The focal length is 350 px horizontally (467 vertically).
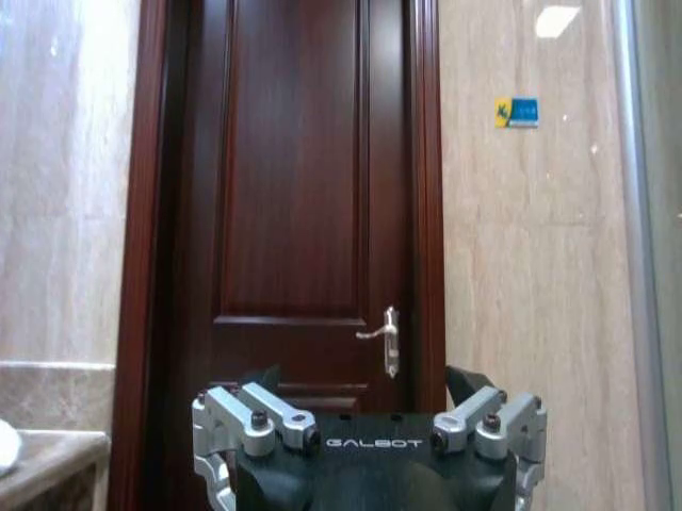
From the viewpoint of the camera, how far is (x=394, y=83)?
3.404ft

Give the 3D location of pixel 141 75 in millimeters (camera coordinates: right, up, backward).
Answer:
(-534, 357, -892)

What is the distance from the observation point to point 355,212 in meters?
1.009

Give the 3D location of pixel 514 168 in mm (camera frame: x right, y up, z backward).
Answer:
(459, 185, -952)

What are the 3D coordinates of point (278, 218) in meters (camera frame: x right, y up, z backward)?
(-0.198, 0.086, -1.002)

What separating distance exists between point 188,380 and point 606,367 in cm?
113.6

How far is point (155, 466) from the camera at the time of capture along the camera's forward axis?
0.875 meters

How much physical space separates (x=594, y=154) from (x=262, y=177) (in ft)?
3.098

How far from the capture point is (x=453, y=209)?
0.931 m

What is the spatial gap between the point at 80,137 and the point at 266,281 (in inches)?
22.20

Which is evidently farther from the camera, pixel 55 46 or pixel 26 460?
pixel 55 46

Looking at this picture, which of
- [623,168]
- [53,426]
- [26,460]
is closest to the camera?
[26,460]

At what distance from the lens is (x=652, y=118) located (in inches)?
36.88

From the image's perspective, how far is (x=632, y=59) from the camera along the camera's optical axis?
97.7cm

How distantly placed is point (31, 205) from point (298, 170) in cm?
69.3

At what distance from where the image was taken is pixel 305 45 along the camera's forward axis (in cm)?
104.5

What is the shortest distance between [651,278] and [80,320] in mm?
1475

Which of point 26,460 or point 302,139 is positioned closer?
point 26,460

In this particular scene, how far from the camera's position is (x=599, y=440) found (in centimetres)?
90.6

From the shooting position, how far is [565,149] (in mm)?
968

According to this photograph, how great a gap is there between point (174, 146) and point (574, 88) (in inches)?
44.71

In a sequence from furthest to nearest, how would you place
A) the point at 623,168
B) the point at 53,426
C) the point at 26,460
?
the point at 623,168
the point at 53,426
the point at 26,460
